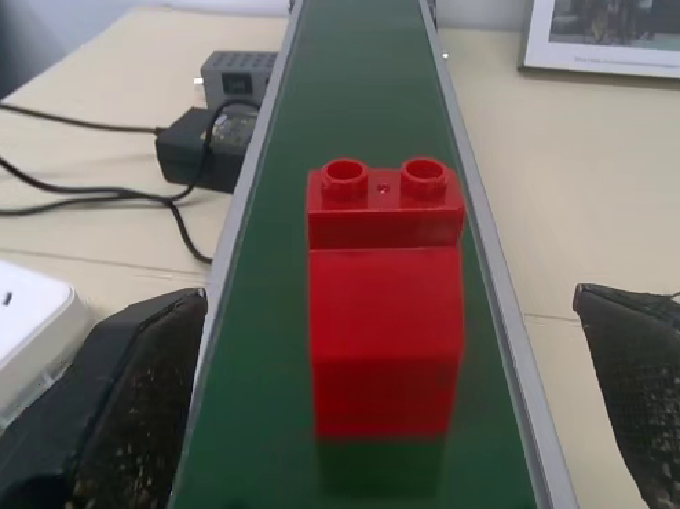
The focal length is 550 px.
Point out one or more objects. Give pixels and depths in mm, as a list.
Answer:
- conveyor (362, 87): 300 mm
- block (384, 300): 120 mm

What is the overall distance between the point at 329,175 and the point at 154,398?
0.220 feet

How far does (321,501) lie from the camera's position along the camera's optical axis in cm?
12.4

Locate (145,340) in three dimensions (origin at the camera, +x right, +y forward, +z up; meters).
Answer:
(-0.026, 0.074, -0.012)

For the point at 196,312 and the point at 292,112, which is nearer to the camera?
the point at 196,312

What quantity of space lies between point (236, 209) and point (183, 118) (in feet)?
0.582

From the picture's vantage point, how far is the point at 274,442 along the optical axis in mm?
136

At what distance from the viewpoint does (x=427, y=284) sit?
0.120m

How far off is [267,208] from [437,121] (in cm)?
10.2

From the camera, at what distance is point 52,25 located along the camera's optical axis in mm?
705

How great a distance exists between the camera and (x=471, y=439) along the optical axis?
0.441 feet

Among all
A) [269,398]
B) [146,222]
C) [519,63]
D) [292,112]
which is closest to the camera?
[269,398]

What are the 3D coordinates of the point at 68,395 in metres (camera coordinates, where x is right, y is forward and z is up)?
(-0.032, 0.064, -0.017)

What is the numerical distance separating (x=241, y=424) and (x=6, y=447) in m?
0.085

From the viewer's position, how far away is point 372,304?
12.0 centimetres

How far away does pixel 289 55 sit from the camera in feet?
1.136

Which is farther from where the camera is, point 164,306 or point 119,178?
point 119,178

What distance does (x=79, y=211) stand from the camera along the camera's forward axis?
0.348 m
